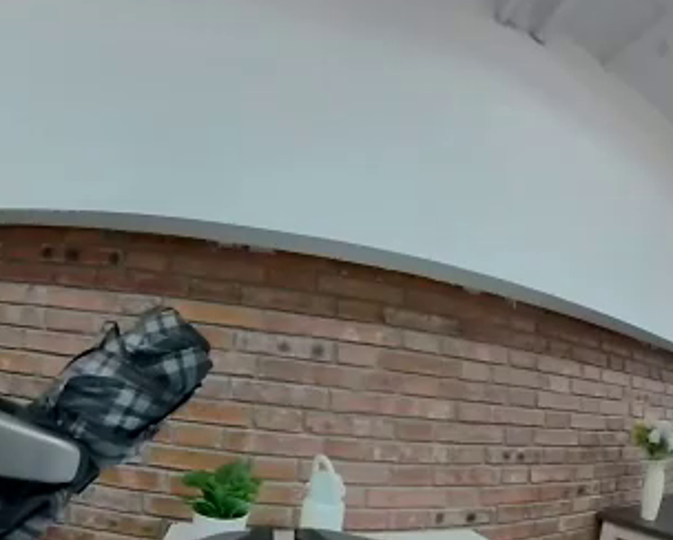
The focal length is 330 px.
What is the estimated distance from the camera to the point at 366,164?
905mm

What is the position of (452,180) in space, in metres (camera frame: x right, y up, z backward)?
(0.329, 0.260, -0.973)

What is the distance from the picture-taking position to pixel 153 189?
73.3 centimetres

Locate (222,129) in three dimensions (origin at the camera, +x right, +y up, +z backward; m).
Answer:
(-0.280, 0.373, -0.838)

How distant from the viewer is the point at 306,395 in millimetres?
778

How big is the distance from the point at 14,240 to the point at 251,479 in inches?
36.20

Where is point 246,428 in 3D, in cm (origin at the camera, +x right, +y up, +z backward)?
(-20.9, -37.1, -71.0)

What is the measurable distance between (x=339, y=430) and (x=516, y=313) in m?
0.70

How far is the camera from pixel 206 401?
0.71 m

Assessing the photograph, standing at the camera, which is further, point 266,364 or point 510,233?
point 510,233

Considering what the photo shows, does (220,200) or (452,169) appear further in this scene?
(452,169)

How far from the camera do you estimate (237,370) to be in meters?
0.75

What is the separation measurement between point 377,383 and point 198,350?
0.72 meters

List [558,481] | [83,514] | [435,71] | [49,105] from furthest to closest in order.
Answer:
[435,71] > [558,481] > [49,105] > [83,514]

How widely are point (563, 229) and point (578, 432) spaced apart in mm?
701

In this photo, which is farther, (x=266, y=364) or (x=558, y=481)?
(x=558, y=481)

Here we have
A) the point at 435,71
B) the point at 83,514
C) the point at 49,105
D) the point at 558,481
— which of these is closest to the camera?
the point at 83,514

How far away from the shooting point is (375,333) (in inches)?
34.87

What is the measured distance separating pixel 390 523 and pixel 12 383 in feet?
3.54

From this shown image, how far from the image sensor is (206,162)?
2.593ft

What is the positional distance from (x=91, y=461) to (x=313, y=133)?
2.941 ft

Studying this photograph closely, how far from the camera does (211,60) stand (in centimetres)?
92.5

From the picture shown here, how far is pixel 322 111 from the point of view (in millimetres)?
939
